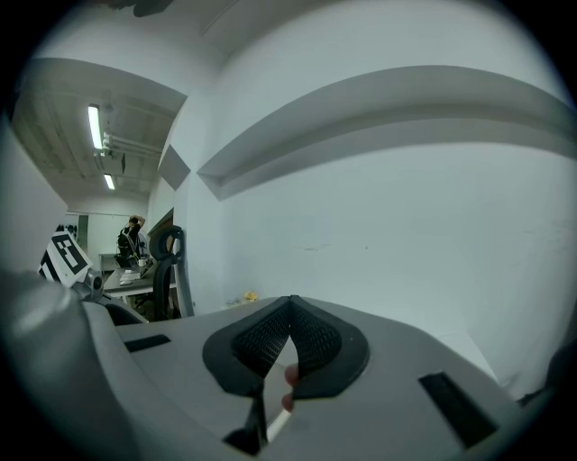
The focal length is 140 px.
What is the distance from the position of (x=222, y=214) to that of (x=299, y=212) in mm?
491

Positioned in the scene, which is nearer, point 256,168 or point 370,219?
point 370,219

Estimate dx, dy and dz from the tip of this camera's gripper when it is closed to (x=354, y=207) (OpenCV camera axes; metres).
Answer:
(0.194, -0.121, 0.259)

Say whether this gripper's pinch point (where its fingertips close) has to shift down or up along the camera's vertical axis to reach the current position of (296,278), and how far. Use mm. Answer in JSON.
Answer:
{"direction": "down", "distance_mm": 114}

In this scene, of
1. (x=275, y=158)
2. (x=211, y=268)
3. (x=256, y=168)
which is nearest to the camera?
(x=275, y=158)

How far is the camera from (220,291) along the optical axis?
706 millimetres

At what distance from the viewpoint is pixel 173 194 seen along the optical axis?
1.060 meters

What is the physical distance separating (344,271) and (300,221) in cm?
21.2

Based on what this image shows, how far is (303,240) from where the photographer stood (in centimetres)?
45.2

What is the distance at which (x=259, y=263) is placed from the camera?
0.559 m

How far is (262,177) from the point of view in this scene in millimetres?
559

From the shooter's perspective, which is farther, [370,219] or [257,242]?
[257,242]

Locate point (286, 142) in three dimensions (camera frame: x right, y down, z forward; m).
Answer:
(-0.013, -0.358, 0.496)

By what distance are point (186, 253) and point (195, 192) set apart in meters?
0.324

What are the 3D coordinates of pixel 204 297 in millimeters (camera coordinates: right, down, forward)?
(-461, 360, 626)

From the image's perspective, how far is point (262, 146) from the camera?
1.664 feet

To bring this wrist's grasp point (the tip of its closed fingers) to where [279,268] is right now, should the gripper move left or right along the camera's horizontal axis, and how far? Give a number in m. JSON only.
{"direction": "left", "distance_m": 0.033}

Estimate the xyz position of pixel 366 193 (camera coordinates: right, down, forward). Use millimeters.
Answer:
(216, -107, 347)

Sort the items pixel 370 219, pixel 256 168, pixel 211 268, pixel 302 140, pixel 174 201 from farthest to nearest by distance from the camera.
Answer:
pixel 174 201, pixel 211 268, pixel 256 168, pixel 302 140, pixel 370 219

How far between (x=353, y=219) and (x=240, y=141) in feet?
1.639

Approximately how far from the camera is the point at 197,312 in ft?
1.920

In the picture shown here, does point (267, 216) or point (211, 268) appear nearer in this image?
point (267, 216)

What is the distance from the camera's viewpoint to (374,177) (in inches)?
13.15

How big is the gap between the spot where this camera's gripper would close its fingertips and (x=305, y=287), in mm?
369

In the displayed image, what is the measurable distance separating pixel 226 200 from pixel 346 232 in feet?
2.066

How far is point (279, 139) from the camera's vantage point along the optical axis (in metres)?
0.473

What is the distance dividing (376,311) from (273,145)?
0.690 m
